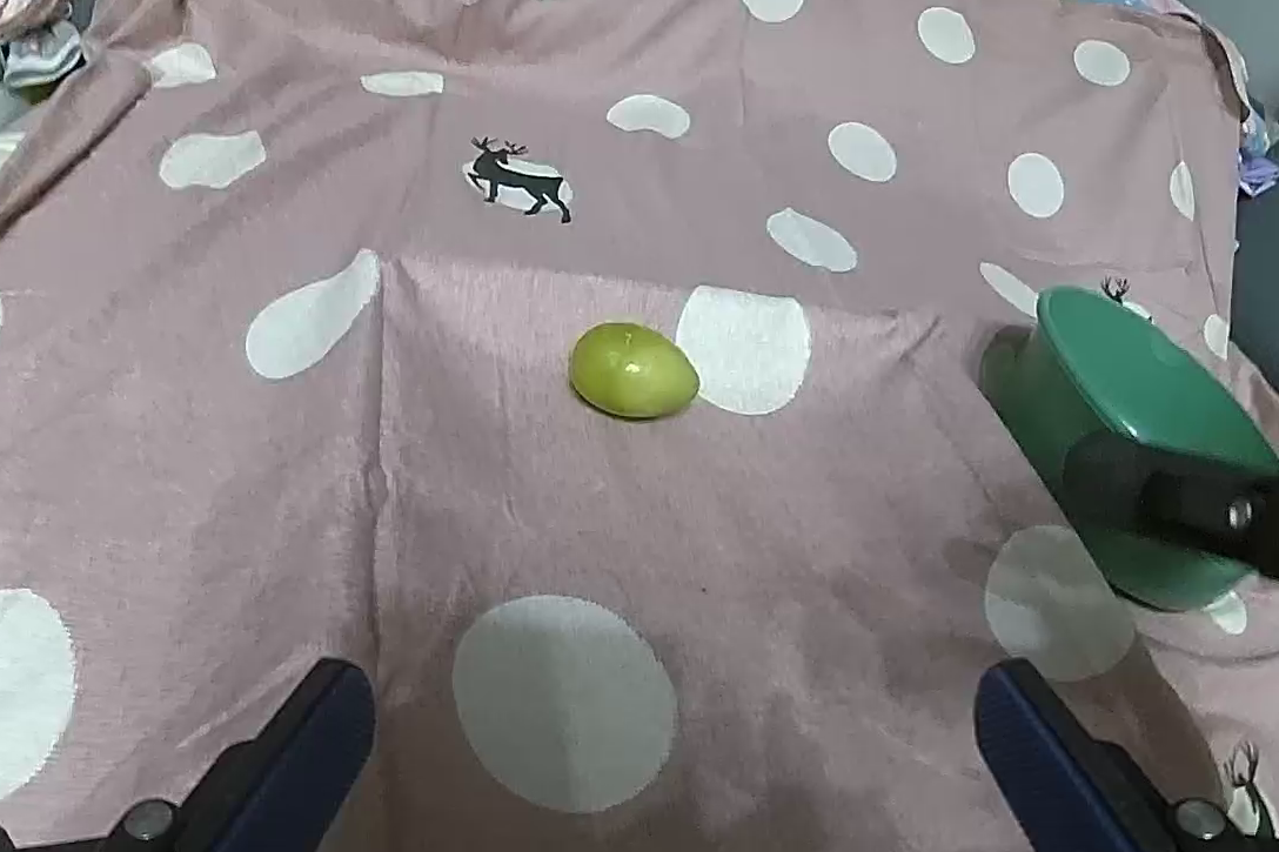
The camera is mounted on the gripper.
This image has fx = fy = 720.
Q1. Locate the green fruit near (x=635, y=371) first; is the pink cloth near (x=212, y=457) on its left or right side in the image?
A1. Left.

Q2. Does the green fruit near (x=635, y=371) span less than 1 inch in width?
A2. No.

